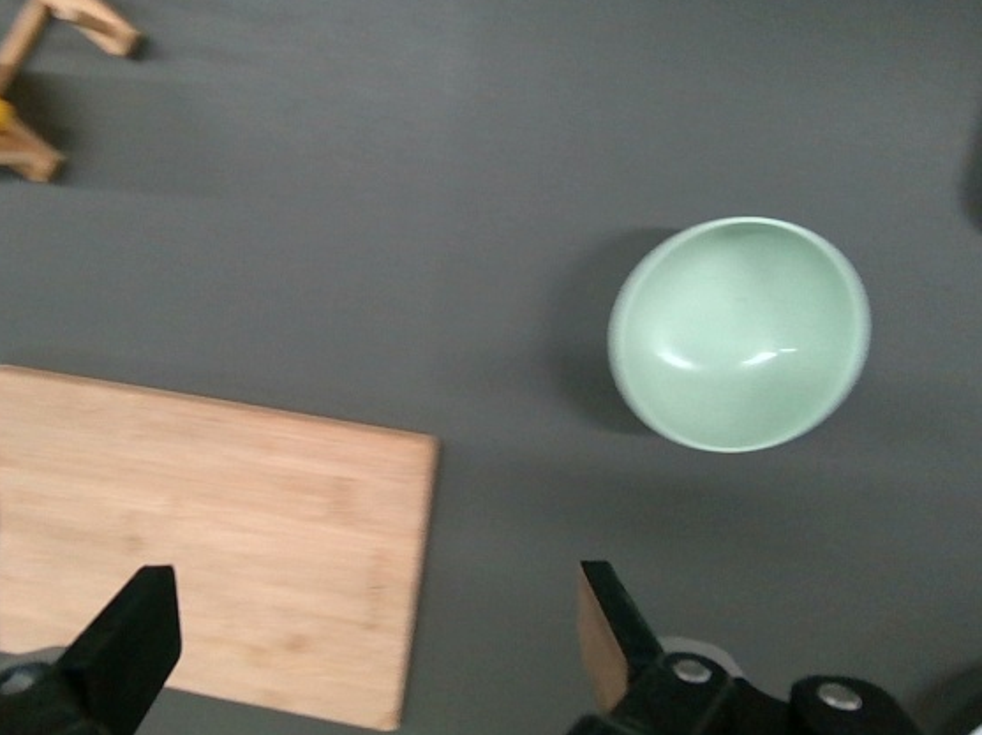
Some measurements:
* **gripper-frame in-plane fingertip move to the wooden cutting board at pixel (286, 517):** 0.087 meters to the left and 0.085 meters down
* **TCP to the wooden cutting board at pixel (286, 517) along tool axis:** 0.314 meters
